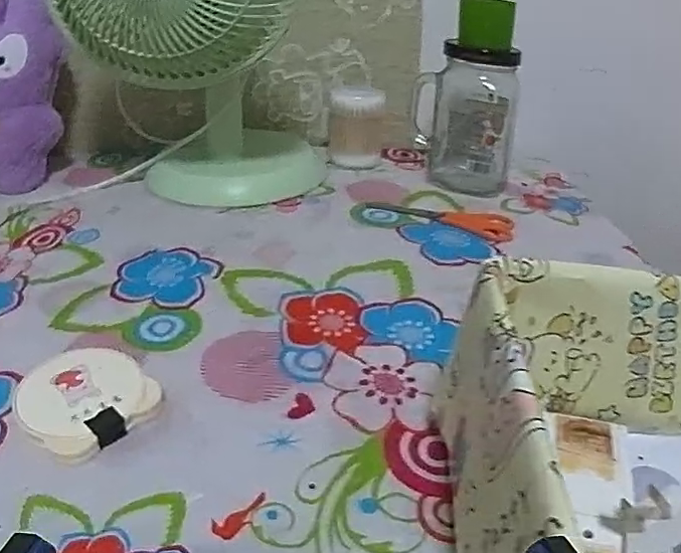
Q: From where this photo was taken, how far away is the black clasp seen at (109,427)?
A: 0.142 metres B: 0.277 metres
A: B
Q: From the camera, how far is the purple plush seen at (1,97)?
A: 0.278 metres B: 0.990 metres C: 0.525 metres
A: C
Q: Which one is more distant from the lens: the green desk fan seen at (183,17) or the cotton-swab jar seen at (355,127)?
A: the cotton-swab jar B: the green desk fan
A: A
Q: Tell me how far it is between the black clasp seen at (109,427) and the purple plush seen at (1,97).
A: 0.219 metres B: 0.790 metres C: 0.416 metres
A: C
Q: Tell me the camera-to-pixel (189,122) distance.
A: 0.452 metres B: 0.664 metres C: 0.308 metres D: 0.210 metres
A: B
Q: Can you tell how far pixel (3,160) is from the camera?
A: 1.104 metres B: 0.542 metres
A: B
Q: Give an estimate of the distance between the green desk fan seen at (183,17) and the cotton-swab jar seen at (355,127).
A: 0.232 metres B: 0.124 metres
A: A
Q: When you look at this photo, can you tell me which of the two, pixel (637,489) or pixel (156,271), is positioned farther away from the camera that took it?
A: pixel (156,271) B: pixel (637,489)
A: A
